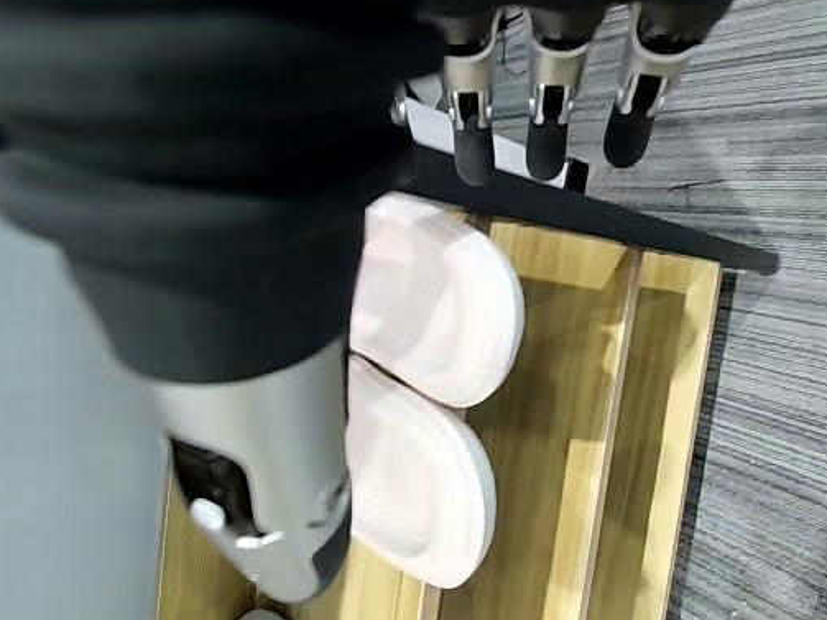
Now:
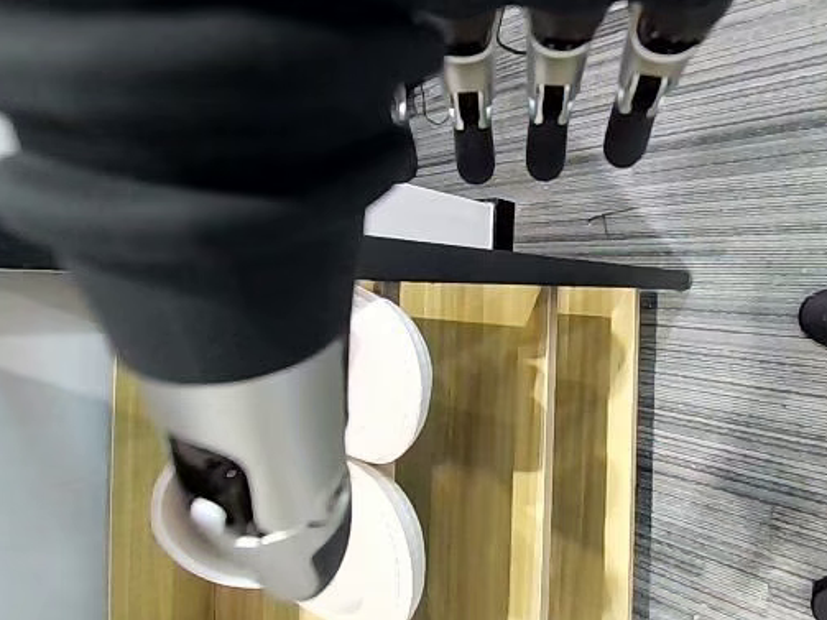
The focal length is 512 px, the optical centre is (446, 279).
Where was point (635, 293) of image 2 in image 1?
[717, 271]
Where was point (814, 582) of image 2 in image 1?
out of view
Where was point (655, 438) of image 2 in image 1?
[713, 427]
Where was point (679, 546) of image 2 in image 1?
[725, 540]
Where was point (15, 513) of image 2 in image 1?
[74, 413]
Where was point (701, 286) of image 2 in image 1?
[789, 272]
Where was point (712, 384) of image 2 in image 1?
[787, 378]
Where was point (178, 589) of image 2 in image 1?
hidden
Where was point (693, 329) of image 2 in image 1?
[772, 318]
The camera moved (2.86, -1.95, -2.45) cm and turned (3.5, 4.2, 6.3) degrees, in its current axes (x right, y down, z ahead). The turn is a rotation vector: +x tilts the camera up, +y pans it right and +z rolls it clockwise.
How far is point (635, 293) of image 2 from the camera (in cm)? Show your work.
Same point in image 1: (717, 271)
Lens distortion: small
Corrected for the turn = (717, 271) rotated by (-3.5, -4.2, -6.3) degrees = (670, 275)
Shift in x = 670 - 635 = 35 px
Pixels from centre = 670 - 446 = 224 px
Depth = (focal length * move right - pixels from centre * move ahead) / shift = (512 * 2.86 - 224 * (-2.45)) / 35 = (1464.32 - (-548.8)) / 35 = 2013.12 / 35 = 57.5 cm
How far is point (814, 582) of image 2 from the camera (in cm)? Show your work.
Same point in image 1: out of view, so can't triangulate
Depth by eye ~ 53.5 cm
